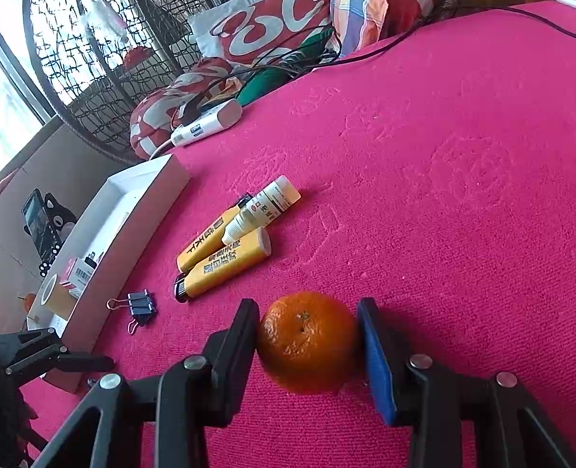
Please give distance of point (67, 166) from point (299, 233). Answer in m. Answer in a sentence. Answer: A string stretched from point (67, 166) to point (299, 233) would measure 0.821 m.
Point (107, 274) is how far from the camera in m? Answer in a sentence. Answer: Point (107, 274) has a depth from the camera of 0.263 m.
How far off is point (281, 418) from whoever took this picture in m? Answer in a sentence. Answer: The depth at point (281, 418) is 0.116 m.
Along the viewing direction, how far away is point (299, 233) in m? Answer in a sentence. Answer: Seen from the camera, point (299, 233) lies at a depth of 0.185 m.
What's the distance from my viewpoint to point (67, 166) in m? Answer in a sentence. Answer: From the viewpoint of this photo, point (67, 166) is 0.660 m away.
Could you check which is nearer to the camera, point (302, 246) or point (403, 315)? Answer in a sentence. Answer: In the comparison between point (302, 246) and point (403, 315), the closer to the camera is point (403, 315).
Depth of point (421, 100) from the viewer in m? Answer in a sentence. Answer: Looking through the camera, point (421, 100) is about 0.203 m away.
